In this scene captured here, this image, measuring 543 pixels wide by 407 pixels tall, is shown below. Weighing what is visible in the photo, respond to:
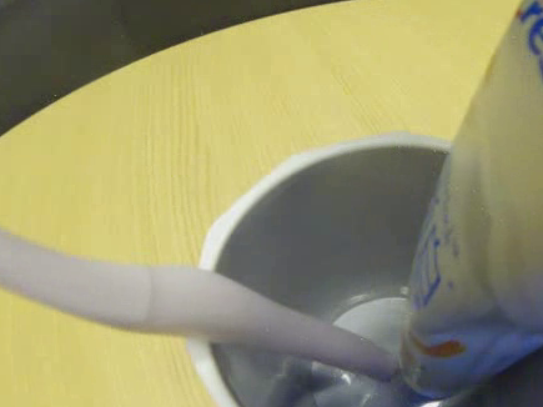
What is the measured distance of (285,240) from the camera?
98 mm

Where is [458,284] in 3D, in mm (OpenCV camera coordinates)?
(31, 15, 60)

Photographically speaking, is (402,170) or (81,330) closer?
(402,170)

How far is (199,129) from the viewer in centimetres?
27.1

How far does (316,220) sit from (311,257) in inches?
0.60

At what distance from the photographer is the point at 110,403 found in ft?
0.60

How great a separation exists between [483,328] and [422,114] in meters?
0.20

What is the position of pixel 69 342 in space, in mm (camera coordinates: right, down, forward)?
(-130, 83, 210)

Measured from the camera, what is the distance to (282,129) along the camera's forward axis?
0.827 feet

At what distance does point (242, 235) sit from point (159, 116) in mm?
238

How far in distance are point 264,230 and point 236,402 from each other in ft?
0.14

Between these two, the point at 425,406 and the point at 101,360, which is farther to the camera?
the point at 101,360

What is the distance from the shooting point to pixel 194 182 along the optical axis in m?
0.24

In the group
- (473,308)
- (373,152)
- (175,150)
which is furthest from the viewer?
(175,150)

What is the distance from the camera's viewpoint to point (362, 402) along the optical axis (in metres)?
0.12

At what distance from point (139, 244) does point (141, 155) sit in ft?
0.26

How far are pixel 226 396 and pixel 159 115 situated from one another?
270 mm

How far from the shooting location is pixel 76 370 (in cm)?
20.1

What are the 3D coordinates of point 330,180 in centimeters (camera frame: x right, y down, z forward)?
(1.3, -0.6, 9.2)

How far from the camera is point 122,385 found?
0.615 feet

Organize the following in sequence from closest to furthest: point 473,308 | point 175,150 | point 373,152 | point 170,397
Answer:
point 473,308 → point 373,152 → point 170,397 → point 175,150

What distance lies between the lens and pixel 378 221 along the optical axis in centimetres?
10.6

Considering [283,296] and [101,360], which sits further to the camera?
[101,360]
